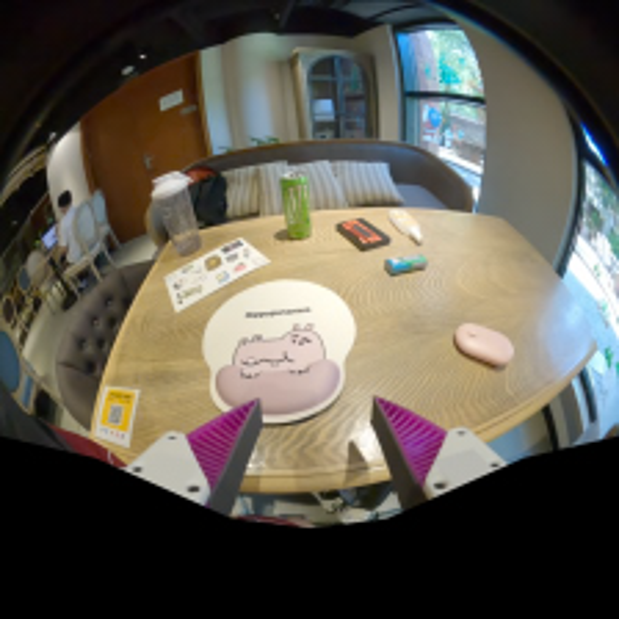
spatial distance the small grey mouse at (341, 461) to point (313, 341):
Not in the image.
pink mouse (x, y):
(484, 344)
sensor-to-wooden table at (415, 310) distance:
36cm.
